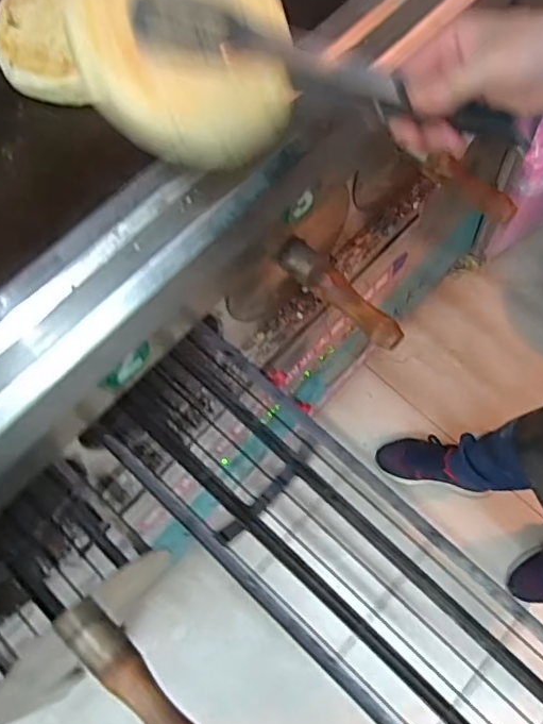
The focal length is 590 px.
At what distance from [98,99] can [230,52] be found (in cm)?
7.4

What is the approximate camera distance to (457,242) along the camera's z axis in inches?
47.10

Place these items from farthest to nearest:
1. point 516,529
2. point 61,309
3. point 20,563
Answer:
point 516,529
point 20,563
point 61,309

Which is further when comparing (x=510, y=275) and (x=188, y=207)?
(x=510, y=275)

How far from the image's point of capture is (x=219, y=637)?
125.7 cm

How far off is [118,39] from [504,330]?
47.47 inches

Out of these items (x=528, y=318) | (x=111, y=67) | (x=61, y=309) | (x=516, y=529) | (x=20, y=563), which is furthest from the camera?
(x=528, y=318)

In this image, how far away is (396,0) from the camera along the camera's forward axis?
0.44m

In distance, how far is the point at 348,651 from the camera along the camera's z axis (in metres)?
0.56

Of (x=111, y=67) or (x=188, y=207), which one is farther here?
(x=188, y=207)

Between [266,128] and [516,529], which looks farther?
[516,529]

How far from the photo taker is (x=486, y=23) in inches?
13.77

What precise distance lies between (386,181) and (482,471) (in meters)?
0.60

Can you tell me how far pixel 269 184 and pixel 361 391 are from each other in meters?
0.93

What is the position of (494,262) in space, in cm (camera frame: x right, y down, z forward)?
(54.2, -24.3, 135.9)

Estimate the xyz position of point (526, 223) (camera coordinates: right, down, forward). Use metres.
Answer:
(0.621, -0.336, 1.352)

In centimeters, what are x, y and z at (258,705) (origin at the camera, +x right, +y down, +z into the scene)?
(-1.6, 67.0, 119.5)

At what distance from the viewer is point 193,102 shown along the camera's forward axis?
315 mm

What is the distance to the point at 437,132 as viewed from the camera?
380 millimetres

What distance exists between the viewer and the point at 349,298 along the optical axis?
2.033 ft

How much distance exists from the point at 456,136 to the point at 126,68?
210 millimetres

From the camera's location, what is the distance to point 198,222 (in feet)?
1.37

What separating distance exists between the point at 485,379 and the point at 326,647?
0.86 m
